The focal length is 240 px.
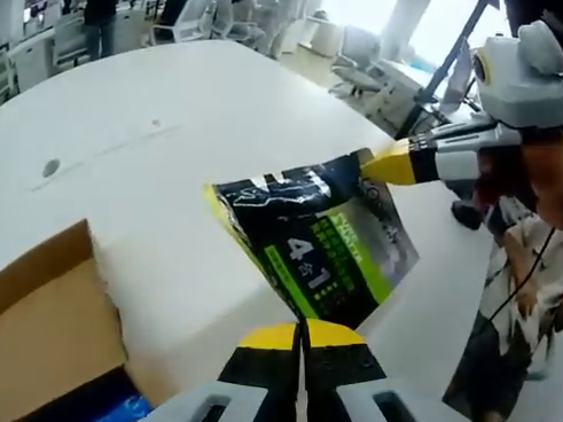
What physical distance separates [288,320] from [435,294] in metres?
0.220

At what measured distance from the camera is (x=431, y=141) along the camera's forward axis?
0.150 m

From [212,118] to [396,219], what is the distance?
36.3cm

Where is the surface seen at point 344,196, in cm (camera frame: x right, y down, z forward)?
(4.7, -1.1, 17.8)

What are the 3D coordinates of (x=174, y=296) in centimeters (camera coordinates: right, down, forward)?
(-10.7, 8.4, 21.4)

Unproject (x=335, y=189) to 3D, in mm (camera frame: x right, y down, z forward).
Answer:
(40, -16, 178)

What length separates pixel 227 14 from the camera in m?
2.028

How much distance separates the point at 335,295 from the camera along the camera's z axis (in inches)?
5.56

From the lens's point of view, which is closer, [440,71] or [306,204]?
[306,204]

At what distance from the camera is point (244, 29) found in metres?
2.238

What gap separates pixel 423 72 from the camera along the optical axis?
2.144m

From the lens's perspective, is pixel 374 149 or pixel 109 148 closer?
pixel 109 148

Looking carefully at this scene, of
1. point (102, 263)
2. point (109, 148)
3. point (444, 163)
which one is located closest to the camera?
point (444, 163)

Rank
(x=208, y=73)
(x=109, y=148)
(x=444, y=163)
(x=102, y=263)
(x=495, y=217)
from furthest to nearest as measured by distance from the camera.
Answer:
1. (x=495, y=217)
2. (x=208, y=73)
3. (x=109, y=148)
4. (x=102, y=263)
5. (x=444, y=163)

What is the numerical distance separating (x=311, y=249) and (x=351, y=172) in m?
0.080

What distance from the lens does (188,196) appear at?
29.3 centimetres

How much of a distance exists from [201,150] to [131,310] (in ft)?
0.817

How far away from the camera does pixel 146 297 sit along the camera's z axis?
203 millimetres

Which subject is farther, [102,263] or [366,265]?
[102,263]

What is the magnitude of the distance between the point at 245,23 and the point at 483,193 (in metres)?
3.044

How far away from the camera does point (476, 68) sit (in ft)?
0.356

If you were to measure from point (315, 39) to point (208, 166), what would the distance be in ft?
15.327

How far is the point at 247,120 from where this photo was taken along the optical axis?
0.433 metres
